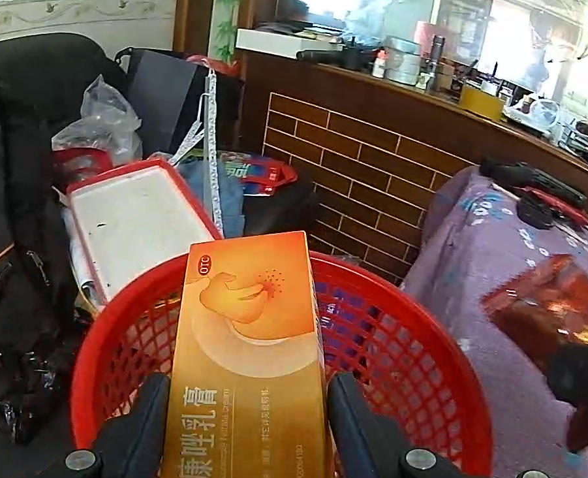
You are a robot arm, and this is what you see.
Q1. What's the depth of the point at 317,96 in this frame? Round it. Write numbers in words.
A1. one hundred two centimetres

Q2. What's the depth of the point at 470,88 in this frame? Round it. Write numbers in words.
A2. eighty-one centimetres

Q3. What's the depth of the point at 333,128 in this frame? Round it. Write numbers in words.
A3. one hundred three centimetres

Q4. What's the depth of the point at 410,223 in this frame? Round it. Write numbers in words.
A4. one hundred centimetres

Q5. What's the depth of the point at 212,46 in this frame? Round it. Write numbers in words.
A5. one hundred twenty-seven centimetres

